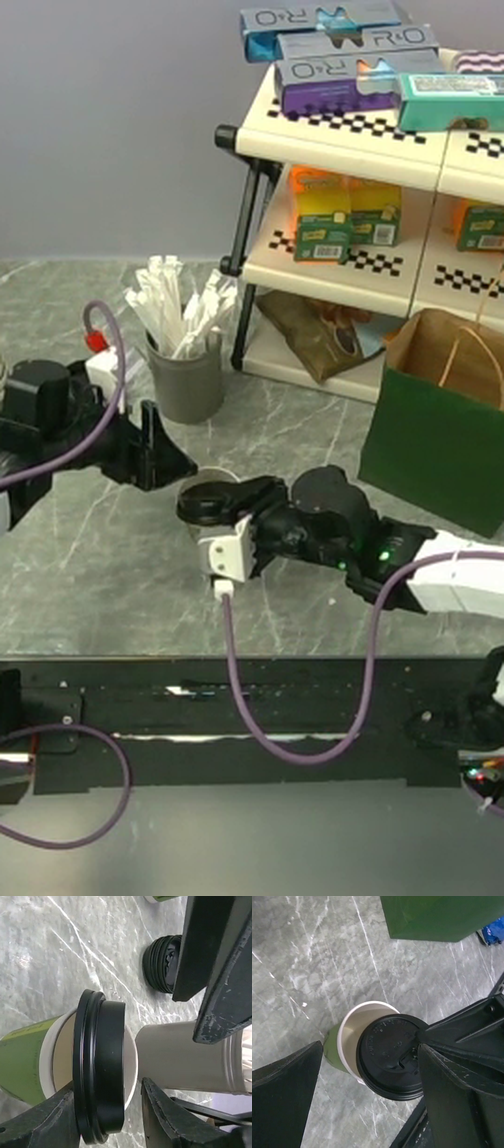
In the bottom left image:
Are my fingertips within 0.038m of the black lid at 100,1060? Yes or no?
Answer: Yes
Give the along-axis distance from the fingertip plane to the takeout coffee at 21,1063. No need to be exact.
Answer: Around 1in
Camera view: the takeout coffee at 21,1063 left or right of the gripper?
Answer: Left
